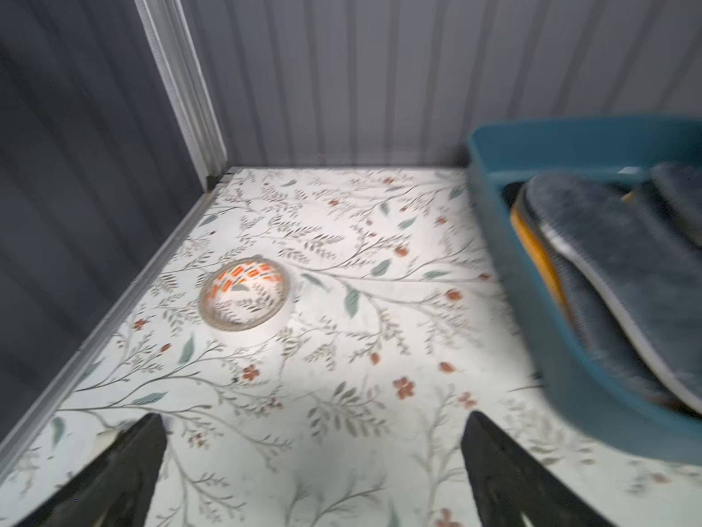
Of the two upright gridlines in a rule-of-thirds overlay, which one, left or right, is closer to the grey insole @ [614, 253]?

right

From the camera's viewpoint, on which side of the grey insole is the tape roll not located: left or right?

right

